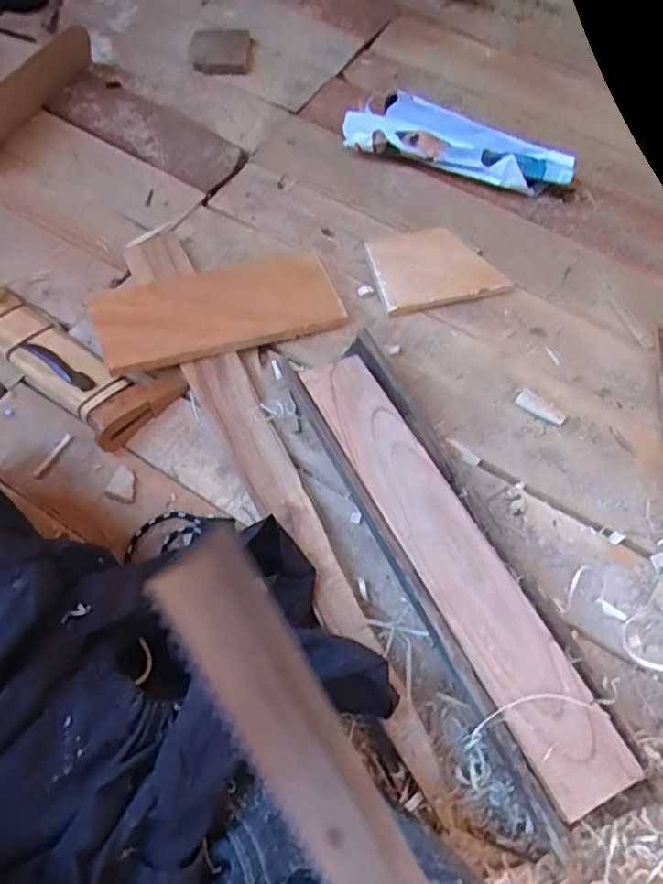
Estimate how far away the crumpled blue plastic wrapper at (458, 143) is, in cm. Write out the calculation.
Opposite edges: (346, 112), (575, 173)
True span: about 28.1 cm
Span in the image = sqrt((575 - 346)^2 + (173 - 112)^2) = 237 px
Focal length: about 610 px
Depth = focal length * true span / span in the image = 610 * 28.1 / 237 = 72.3 cm
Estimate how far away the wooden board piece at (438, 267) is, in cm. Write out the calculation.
Opposite edges: (384, 306), (509, 280)
True span: about 13.7 cm
Span in the image = sqrt((509 - 384)^2 + (306 - 280)^2) = 128 px
Depth = focal length * true span / span in the image = 610 * 13.7 / 128 = 65.3 cm
